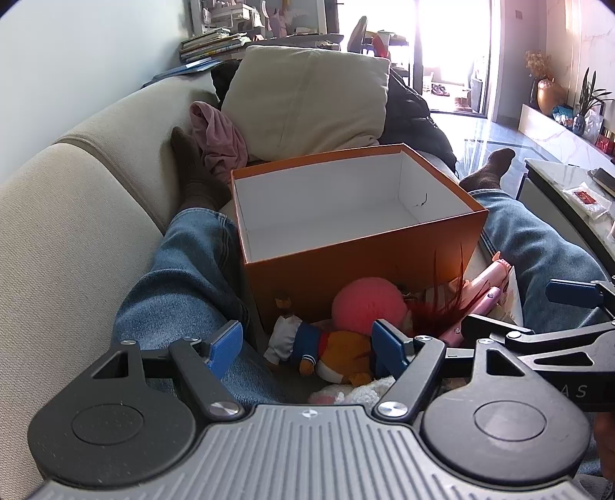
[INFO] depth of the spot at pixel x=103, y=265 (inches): 13.2
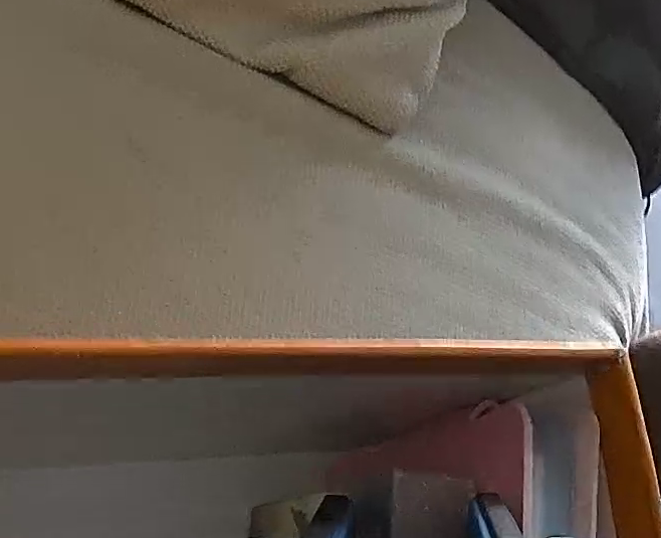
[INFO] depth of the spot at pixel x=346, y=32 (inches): 11.4
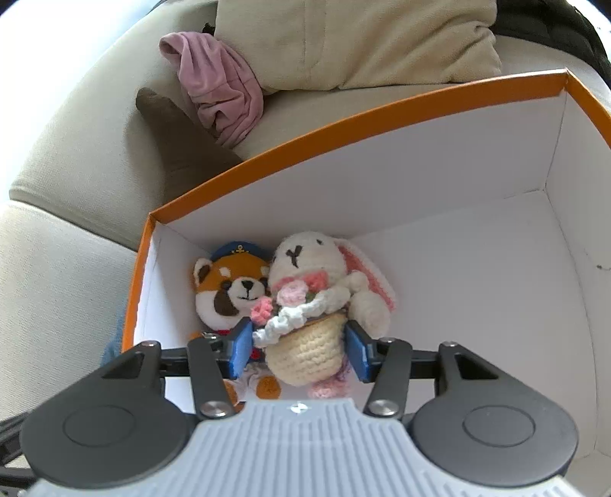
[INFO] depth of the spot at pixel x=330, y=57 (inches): 10.8
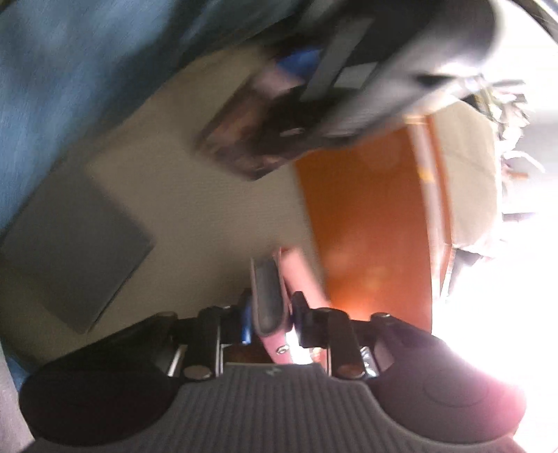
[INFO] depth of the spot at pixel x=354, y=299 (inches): 10.6
